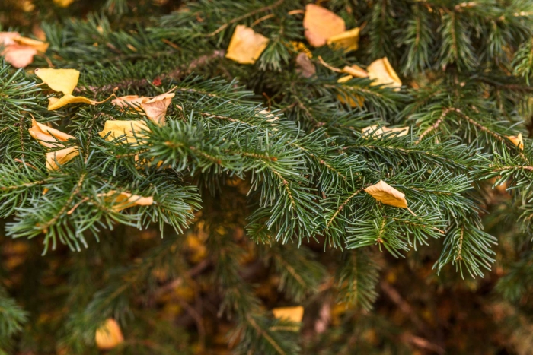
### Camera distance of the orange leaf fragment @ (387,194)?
497 mm

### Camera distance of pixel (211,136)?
484 mm

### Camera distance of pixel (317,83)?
646 mm

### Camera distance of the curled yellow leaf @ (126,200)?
461 mm

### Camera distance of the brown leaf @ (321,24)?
689 mm

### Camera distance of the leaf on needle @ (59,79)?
566 mm

